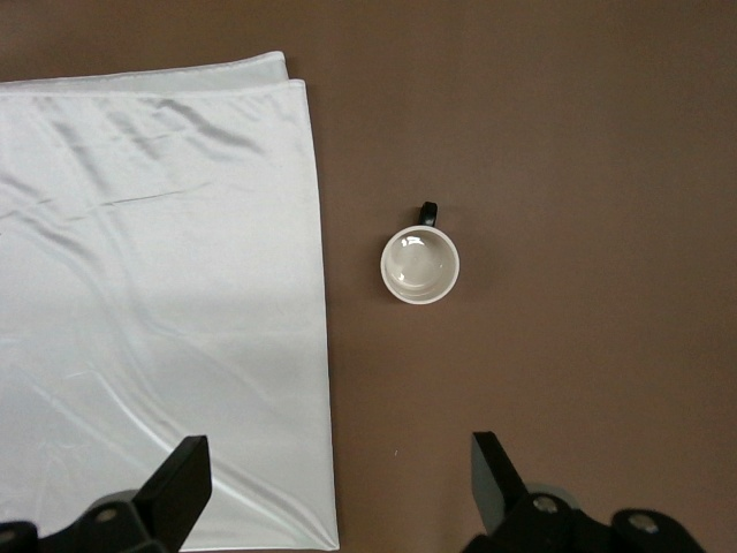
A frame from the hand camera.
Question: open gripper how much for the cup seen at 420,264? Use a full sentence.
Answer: Side to side, the width of the cup seen at 420,264 is about 102 millimeters.

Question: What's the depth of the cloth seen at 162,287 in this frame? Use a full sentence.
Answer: The camera sees the cloth seen at 162,287 at a depth of 633 millimeters.

